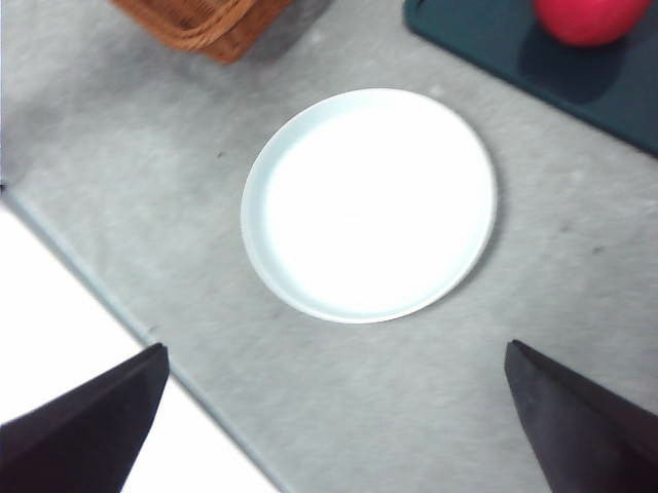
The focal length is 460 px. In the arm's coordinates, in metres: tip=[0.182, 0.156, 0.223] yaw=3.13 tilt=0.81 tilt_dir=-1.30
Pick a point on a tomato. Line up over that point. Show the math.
Tomato: at (589, 20)
Spot straight below the gripper: (421, 406)
Error right in the picture ≈ 0.133 m
Error up in the picture ≈ 0.245 m
Picture right, in the arm's axes = (cos(yaw), sin(yaw)) = (cos(3.13), sin(3.13)) = (-1.000, 0.012)
Picture up, in the arm's axes = (-sin(yaw), cos(yaw)) = (-0.012, -1.000)
Move = error right * picture right + error up * picture up = 0.133 * (-1.000, 0.012) + 0.245 * (-0.012, -1.000) = (-0.136, -0.243) m
Target = tip + move = (0.182, 0.156) + (-0.136, -0.243) = (0.046, -0.087) m
Distance to move = sqrt((-0.136)^2 + (-0.243)^2) = 0.278 m
Lined up already (within 0.02 m)? 0.278 >= 0.02, so no
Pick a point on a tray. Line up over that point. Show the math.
Tray: at (535, 62)
Spot straight below the gripper: (421, 406)
Error right in the picture ≈ 0.103 m
Error up in the picture ≈ 0.248 m
Picture right, in the arm's axes = (cos(yaw), sin(yaw)) = (cos(3.13), sin(3.13)) = (-1.000, 0.012)
Picture up, in the arm's axes = (-sin(yaw), cos(yaw)) = (-0.012, -1.000)
Move = error right * picture right + error up * picture up = 0.103 * (-1.000, 0.012) + 0.248 * (-0.012, -1.000) = (-0.106, -0.247) m
Target = tip + move = (0.182, 0.156) + (-0.106, -0.247) = (0.076, -0.091) m
Distance to move = sqrt((-0.106)^2 + (-0.247)^2) = 0.269 m
Lined up already (within 0.02 m)? 0.269 >= 0.02, so no
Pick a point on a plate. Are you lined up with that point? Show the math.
Plate: at (368, 204)
Spot straight below the gripper: (421, 406)
Error right in the picture ≈ -0.030 m
Error up in the picture ≈ 0.145 m
Picture right, in the arm's axes = (cos(yaw), sin(yaw)) = (cos(3.13), sin(3.13)) = (-1.000, 0.012)
Picture up, in the arm's axes = (-sin(yaw), cos(yaw)) = (-0.012, -1.000)
Move = error right * picture right + error up * picture up = -0.030 * (-1.000, 0.012) + 0.145 * (-0.012, -1.000) = (0.028, -0.145) m
Target = tip + move = (0.182, 0.156) + (0.028, -0.145) = (0.210, 0.011) m
Distance to move = sqrt(0.028^2 + (-0.145)^2) = 0.148 m
Lined up (within 0.02 m)? 0.148 >= 0.02, so no
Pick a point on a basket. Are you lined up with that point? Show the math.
Basket: at (211, 22)
Spot straight below the gripper: (421, 406)
Error right in the picture ≈ -0.140 m
Error up in the picture ≈ 0.288 m
Picture right, in the arm's axes = (cos(yaw), sin(yaw)) = (cos(3.13), sin(3.13)) = (-1.000, 0.012)
Picture up, in the arm's axes = (-sin(yaw), cos(yaw)) = (-0.012, -1.000)
Move = error right * picture right + error up * picture up = -0.140 * (-1.000, 0.012) + 0.288 * (-0.012, -1.000) = (0.137, -0.290) m
Target = tip + move = (0.182, 0.156) + (0.137, -0.290) = (0.319, -0.134) m
Distance to move = sqrt(0.137^2 + (-0.290)^2) = 0.321 m
Lined up (within 0.02 m)? 0.321 >= 0.02, so no
